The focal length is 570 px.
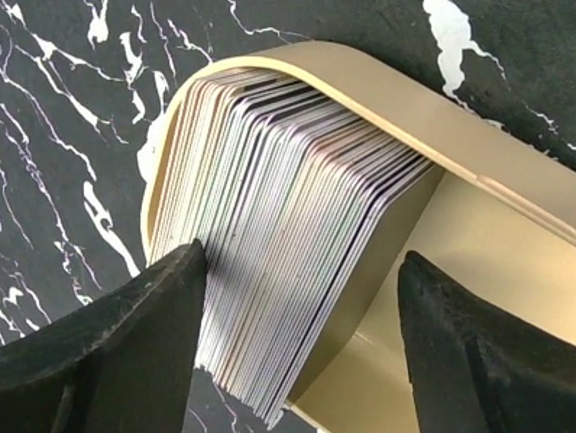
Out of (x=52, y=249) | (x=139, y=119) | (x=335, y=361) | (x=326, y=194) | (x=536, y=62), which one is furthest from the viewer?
(x=52, y=249)

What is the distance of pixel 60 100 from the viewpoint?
0.247 meters

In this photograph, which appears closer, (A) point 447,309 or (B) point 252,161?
(A) point 447,309

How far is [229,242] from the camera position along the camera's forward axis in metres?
0.143

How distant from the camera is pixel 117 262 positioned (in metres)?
0.272

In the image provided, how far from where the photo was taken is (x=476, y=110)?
15.9 cm

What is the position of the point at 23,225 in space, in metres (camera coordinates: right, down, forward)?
(-0.137, 0.004, 0.299)

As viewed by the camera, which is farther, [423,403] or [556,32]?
[556,32]

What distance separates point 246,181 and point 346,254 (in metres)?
0.029

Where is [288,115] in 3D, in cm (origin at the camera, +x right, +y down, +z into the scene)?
(0.0, -2.3, 12.9)

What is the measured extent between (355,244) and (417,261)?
1.7 centimetres

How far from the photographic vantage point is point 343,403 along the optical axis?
0.187m

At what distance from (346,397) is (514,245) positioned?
0.073 metres

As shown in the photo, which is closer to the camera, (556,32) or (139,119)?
(556,32)

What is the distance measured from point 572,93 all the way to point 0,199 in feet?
0.903

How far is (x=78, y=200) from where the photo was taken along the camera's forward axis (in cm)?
26.8

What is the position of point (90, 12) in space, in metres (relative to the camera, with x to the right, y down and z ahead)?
(-0.076, -0.079, 0.218)

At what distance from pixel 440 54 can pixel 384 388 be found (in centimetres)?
11.3

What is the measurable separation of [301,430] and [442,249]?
119 mm

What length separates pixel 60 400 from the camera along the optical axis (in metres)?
0.067

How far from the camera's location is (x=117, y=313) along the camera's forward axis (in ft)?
0.326

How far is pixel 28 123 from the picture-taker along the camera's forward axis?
265mm

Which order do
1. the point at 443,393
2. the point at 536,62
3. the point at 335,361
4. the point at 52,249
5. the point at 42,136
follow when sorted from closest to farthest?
the point at 443,393, the point at 536,62, the point at 335,361, the point at 42,136, the point at 52,249
